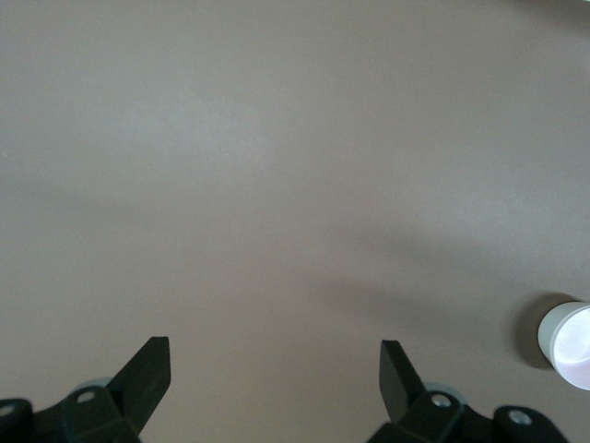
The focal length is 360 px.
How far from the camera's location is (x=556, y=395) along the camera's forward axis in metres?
0.535

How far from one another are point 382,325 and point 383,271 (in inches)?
3.19

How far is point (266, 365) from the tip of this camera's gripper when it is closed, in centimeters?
40.6

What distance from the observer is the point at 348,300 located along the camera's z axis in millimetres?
526

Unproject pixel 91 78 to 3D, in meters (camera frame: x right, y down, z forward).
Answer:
(-0.290, -0.206, 0.499)

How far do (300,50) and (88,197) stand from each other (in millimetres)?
369

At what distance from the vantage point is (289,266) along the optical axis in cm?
52.2

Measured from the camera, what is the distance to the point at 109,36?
492 mm

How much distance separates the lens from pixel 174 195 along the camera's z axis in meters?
0.515

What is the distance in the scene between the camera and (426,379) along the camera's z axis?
53.6 cm

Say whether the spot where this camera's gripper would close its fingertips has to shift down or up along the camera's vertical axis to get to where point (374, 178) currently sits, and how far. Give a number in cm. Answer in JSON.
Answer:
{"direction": "up", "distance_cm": 12.9}

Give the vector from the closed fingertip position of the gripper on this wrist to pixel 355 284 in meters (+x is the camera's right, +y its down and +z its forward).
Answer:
(0.094, 0.024, 0.359)

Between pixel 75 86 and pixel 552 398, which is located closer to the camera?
pixel 75 86

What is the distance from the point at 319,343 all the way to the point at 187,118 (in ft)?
1.243

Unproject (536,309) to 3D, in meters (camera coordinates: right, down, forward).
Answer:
(0.351, 0.124, 0.521)

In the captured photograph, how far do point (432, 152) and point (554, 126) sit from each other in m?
0.171

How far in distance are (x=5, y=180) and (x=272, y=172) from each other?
39.2cm

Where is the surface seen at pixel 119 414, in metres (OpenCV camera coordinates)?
(-0.051, 0.055, 0.102)

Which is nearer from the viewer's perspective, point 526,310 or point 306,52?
point 306,52

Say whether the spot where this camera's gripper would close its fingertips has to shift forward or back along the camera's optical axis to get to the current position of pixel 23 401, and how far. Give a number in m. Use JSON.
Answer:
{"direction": "back", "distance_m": 0.052}

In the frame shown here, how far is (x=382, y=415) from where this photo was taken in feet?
1.780

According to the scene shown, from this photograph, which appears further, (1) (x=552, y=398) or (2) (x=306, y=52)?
(1) (x=552, y=398)

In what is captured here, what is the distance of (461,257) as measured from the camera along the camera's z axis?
516 millimetres

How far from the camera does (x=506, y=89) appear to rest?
1.602 feet

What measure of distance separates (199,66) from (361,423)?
577 mm
